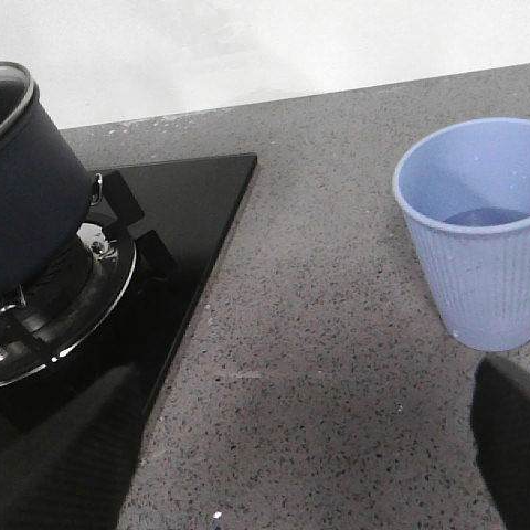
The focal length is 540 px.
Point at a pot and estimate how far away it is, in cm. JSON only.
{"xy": [22, 188], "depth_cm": 32.3}
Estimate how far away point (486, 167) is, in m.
0.282
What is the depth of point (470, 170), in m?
0.286
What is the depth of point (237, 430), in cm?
30.5
